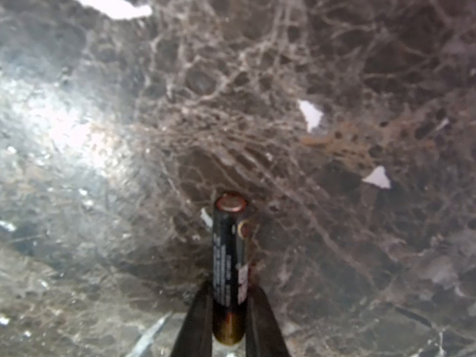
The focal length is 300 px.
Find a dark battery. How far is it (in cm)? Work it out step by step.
Pixel: (232, 230)
Edges: (231, 192), (231, 344)
Span in the image = 344 - 192 = 152 px
Physical span ~ 4.4 cm
Depth = focal length * physical span / span in the image = 300 * 4.4 / 152 = 8.7 cm
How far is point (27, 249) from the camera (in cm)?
8.7
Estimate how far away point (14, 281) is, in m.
0.090
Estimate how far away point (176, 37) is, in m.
0.072
